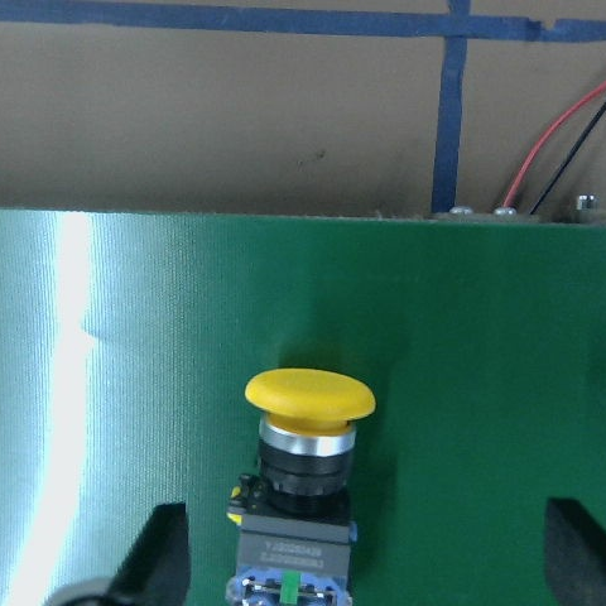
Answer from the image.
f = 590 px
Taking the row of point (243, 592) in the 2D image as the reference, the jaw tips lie above it.
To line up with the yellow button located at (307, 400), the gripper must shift left.
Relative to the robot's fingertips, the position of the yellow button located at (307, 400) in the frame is higher.
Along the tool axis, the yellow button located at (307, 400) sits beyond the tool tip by 0.7 inches.
